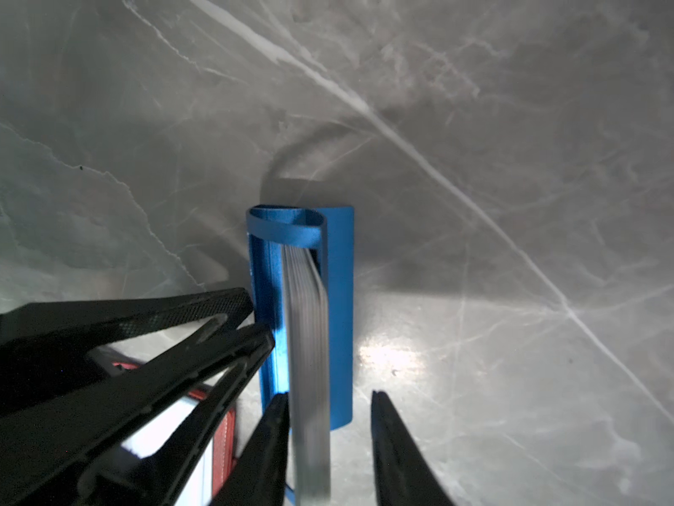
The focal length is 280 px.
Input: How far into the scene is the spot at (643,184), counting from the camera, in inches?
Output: 3.9 inches.
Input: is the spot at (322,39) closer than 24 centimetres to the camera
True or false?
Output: True.
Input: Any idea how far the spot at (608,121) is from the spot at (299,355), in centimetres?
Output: 12.6 centimetres.
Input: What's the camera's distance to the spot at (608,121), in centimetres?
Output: 9.7 centimetres.
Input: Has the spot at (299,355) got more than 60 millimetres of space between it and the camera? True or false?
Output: True.
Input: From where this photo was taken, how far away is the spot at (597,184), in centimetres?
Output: 10.2 centimetres.
